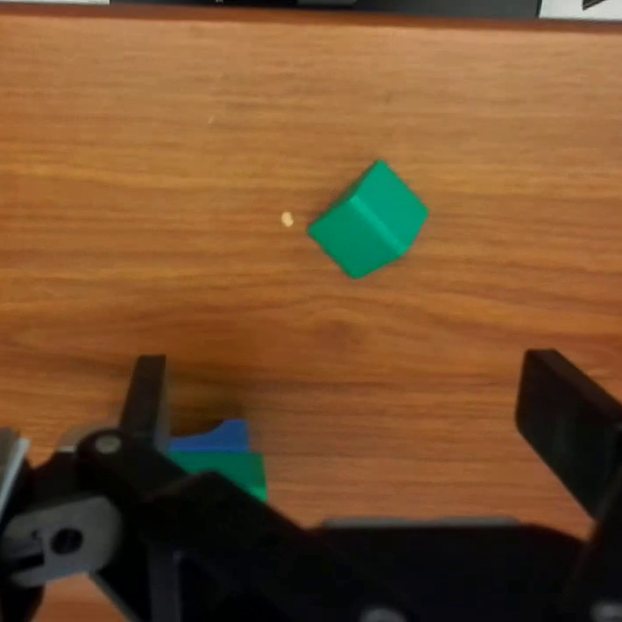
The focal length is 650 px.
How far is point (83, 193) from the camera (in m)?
0.25
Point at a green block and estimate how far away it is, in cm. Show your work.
Position in the image: (364, 231)
Opposite edges: (334, 261), (409, 189)
Apparent size = √((409 - 334)² + (261 - 189)²) = 104 px
Actual size ≈ 3.9 cm
Distance = focal length × actual size / apparent size = 650 × 3.9 / 104 = 24.4 cm
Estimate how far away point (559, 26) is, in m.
0.25
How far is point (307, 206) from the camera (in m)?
0.25
